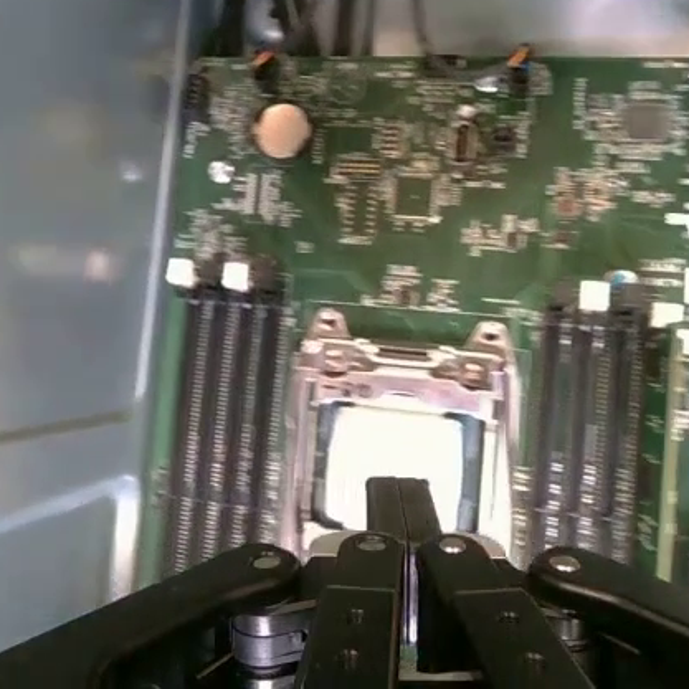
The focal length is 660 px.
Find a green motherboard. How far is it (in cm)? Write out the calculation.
Location: (661, 235)
Opposite edges: (512, 551), (550, 58)
Size in pixels = √((550 - 512)² + (551 - 58)²) = 494 px
True size ≈ 16.3 cm
Distance from the camera = focal length · true size / size in pixels = 660 · 16.3 / 494 = 21.8 cm
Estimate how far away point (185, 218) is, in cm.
24.2
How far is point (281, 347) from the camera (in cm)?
22.8
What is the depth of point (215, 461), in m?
0.230
